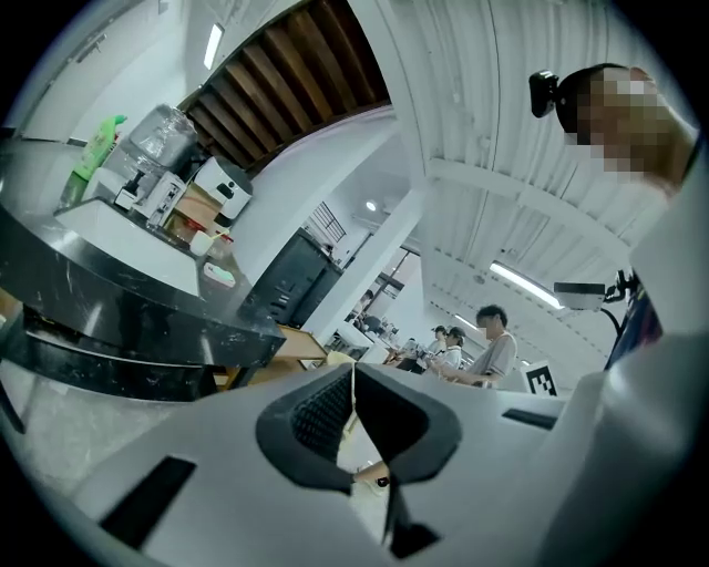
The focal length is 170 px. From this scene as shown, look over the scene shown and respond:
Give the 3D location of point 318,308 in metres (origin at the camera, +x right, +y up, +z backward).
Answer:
(-0.366, -0.273, -1.721)

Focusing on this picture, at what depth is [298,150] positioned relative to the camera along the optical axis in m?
1.743

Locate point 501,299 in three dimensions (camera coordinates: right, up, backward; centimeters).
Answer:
(300.3, -34.8, -274.6)

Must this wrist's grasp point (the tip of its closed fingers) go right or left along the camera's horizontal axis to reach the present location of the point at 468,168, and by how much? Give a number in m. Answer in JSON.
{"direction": "right", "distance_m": 1.166}

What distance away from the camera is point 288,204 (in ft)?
3.793

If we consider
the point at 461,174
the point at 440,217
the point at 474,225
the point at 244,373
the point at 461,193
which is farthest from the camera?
the point at 440,217

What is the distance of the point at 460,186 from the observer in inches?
63.88

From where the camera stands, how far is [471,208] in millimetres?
1769

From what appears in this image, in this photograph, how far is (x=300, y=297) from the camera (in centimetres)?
167.0

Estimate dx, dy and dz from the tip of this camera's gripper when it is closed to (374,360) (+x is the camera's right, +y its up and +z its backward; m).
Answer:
(0.142, -0.491, -0.989)

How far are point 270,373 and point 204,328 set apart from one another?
0.731m

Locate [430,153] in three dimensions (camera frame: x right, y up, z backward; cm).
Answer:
(79.0, 132.9, -137.8)

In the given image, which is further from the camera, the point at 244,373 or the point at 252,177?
the point at 252,177

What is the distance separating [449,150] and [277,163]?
2.086 meters

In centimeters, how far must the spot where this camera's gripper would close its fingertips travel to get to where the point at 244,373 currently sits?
61.5

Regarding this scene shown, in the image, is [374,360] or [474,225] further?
[474,225]

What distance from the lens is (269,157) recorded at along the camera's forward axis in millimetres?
1951

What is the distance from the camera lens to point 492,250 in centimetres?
202.9

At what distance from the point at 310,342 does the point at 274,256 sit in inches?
26.39

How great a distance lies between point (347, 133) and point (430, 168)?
963mm

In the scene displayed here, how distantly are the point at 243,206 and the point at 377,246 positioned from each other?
142.2cm

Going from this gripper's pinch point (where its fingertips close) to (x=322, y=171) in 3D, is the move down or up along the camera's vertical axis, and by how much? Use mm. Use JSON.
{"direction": "up", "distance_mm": 942}

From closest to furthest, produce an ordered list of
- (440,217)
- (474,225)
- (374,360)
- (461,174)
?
(374,360) < (461,174) < (474,225) < (440,217)

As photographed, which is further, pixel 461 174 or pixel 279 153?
pixel 279 153

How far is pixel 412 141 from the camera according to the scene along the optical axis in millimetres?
1278

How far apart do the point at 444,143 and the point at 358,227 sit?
19.201ft

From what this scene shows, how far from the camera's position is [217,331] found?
34.2cm
